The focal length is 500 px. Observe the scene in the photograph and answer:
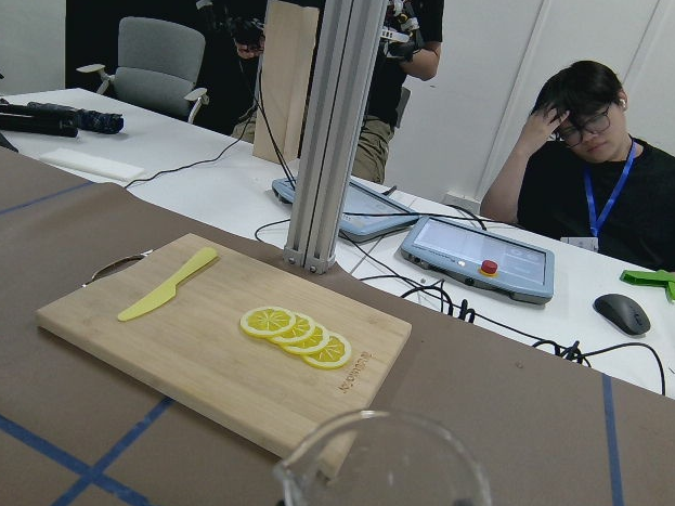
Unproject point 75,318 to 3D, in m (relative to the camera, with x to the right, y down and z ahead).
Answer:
(-0.261, 0.065, 0.497)

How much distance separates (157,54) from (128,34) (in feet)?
0.55

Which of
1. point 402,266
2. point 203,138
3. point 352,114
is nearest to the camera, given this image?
point 352,114

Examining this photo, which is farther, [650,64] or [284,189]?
[650,64]

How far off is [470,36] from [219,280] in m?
2.08

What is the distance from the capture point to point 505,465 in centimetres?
46.0

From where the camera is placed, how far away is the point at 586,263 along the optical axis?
3.809ft

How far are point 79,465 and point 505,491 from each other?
0.35 meters

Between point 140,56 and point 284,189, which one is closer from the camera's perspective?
point 284,189

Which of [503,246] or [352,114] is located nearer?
[352,114]

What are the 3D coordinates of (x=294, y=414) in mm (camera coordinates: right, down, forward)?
(-38, 143, 442)

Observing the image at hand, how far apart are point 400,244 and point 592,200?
2.039 ft

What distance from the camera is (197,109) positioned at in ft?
8.14

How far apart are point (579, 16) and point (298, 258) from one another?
79.49 inches

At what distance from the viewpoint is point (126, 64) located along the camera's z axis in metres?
2.60

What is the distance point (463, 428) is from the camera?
49.0 centimetres

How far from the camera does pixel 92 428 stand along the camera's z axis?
0.41 m

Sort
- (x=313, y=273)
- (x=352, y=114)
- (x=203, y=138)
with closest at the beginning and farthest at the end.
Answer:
(x=352, y=114), (x=313, y=273), (x=203, y=138)

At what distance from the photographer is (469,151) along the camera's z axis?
2460 mm

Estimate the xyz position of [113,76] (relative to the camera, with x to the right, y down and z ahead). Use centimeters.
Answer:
(-115.3, -90.9, 257.2)

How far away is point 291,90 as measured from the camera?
1.29 metres

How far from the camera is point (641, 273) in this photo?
112.5cm

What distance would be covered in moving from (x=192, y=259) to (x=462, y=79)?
2050mm
